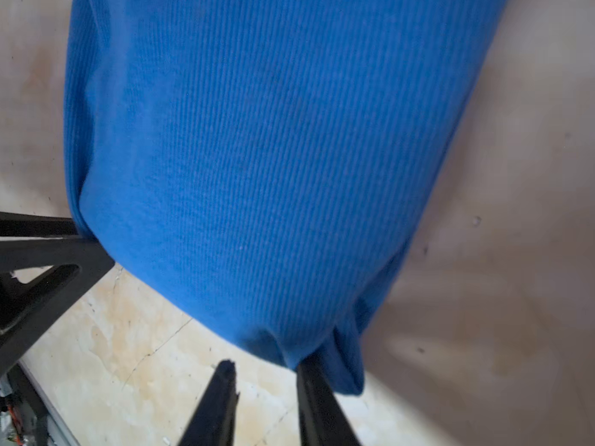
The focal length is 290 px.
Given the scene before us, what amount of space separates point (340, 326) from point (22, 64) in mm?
296

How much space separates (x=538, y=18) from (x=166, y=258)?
0.399ft

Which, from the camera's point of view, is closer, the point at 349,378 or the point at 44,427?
the point at 349,378

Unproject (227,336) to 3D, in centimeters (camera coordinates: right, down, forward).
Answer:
(-2.5, 3.7, 10.0)

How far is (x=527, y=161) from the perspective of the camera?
7.7cm

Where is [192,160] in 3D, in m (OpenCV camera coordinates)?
(-0.035, -0.019, 0.092)

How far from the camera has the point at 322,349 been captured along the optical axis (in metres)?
0.092

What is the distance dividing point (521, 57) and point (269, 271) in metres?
0.080

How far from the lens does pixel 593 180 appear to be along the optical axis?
2.84 inches

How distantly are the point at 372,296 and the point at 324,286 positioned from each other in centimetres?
1.9

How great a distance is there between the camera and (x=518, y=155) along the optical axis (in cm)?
7.7

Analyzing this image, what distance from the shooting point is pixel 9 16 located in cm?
20.2

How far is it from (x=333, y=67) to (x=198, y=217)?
0.058m

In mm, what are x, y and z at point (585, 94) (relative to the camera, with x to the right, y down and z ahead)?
(62, -26, 70)

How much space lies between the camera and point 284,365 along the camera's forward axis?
3.78 inches

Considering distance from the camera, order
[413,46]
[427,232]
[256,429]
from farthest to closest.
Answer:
[256,429]
[427,232]
[413,46]

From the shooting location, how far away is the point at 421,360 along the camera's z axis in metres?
0.095

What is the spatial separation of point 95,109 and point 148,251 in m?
0.070

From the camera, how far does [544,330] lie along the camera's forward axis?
0.264 ft

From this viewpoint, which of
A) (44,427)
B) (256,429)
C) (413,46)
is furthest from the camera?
(44,427)

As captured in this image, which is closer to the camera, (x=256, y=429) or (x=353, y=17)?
(x=353, y=17)

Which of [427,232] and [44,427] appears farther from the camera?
[44,427]

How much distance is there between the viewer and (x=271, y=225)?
0.278 feet
